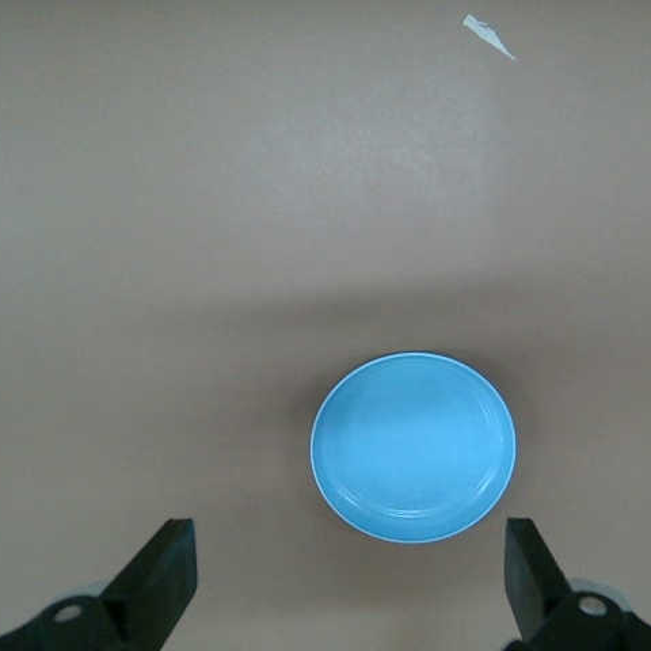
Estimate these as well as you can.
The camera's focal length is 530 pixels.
### Verify: TCP axis passes within 4 centimetres of the blue plate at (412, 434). Reply YES or NO.
NO

### How far in the gripper's pointing direction does the blue plate lie beyond the fingertips? Round it. Don't use digits.
thirty-five centimetres

